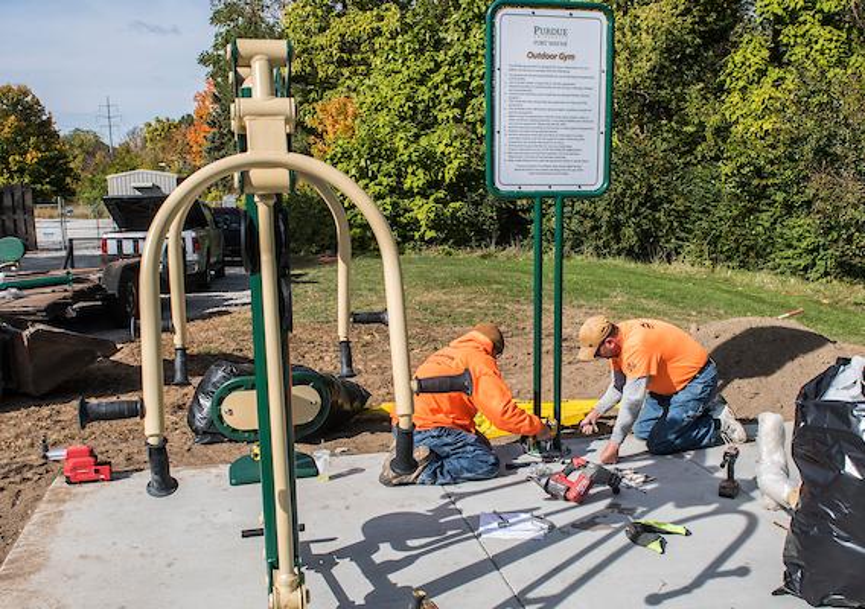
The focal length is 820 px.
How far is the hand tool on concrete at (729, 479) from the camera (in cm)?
470.9
